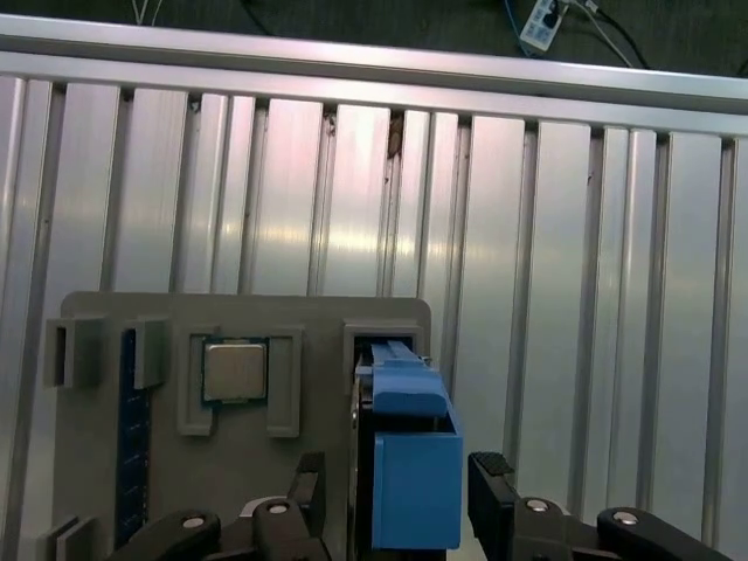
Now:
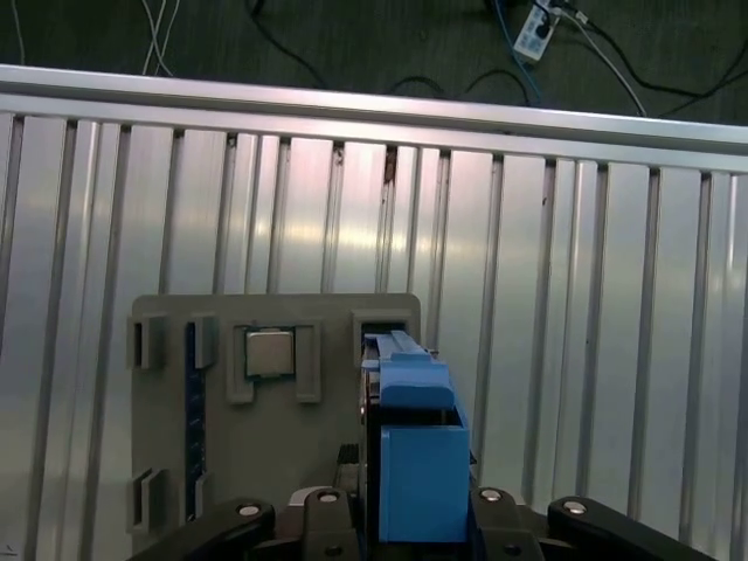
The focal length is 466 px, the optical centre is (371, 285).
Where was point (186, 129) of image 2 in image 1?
[136, 88]
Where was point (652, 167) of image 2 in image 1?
[725, 138]
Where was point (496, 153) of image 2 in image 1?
[528, 120]
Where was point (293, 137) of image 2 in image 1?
[273, 98]
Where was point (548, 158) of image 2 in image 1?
[594, 126]
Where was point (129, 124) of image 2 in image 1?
[63, 81]
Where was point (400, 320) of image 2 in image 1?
[405, 334]
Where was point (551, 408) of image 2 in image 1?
[600, 444]
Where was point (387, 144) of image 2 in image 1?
[392, 108]
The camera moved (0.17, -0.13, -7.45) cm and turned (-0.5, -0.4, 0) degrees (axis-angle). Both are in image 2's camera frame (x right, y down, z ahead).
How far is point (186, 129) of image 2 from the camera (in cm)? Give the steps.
In image 1: (136, 88)
Lens distortion: small
Corrected for the turn = (136, 88) rotated by (0.5, 0.4, 0) degrees = (139, 84)
Shift in x = 139 - 186 = -47 px
Pixels from centre = 139 - 371 = -232 px
Depth = (focal length · move right - pixels from centre · move ahead) / shift = (466 · 0.17 - (-232) · (-7.45)) / (-47) = (79.22 - 1728.4) / (-47) = -1649.18 / (-47) = 35.1 cm
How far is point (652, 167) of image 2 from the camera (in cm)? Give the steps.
In image 1: (725, 138)
Lens distortion: small
Corrected for the turn = (725, 138) rotated by (0.5, 0.4, 0) degrees = (731, 133)
Shift in x = 731 - 652 = 79 px
Pixels from centre = 731 - 371 = 360 px
Depth = (focal length · move right - pixels from centre · move ahead) / shift = (466 · 0.17 - 360 · (-7.45)) / 79 = (79.22 - (-2682)) / 79 = 2761.22 / 79 = 35.0 cm
